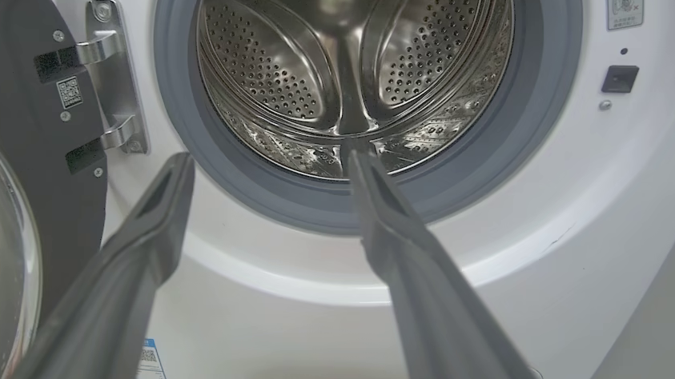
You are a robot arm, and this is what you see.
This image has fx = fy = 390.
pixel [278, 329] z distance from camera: 0.48 m
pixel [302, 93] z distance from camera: 0.74 m
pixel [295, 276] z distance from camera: 0.45 m
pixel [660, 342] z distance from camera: 0.72 m
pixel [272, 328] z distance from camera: 0.48 m
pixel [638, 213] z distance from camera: 0.39 m
